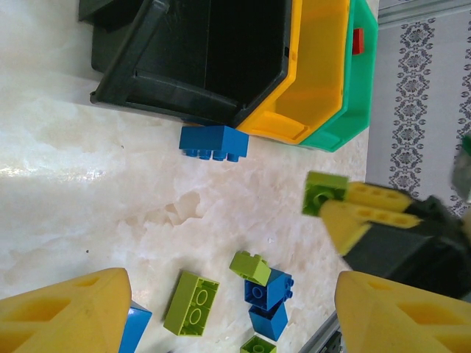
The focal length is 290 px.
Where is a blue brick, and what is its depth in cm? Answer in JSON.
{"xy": [270, 323], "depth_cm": 33.2}
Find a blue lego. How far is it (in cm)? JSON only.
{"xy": [224, 143], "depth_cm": 21.6}
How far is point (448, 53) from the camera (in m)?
0.664
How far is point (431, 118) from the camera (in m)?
0.689
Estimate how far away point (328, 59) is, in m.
0.310
